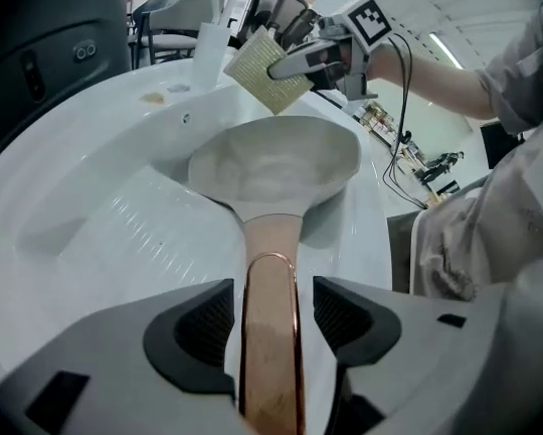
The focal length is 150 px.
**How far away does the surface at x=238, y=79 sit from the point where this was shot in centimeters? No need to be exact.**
18 centimeters

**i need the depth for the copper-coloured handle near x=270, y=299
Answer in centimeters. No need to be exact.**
9 centimeters

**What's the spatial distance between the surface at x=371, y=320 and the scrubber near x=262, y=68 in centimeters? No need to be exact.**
30 centimeters

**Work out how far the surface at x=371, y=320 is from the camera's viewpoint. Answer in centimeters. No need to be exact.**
6 centimeters

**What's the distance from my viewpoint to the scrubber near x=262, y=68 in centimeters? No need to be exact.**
17 centimeters

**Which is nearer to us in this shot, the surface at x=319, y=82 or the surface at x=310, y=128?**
the surface at x=319, y=82

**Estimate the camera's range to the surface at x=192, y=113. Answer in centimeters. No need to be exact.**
21 centimeters

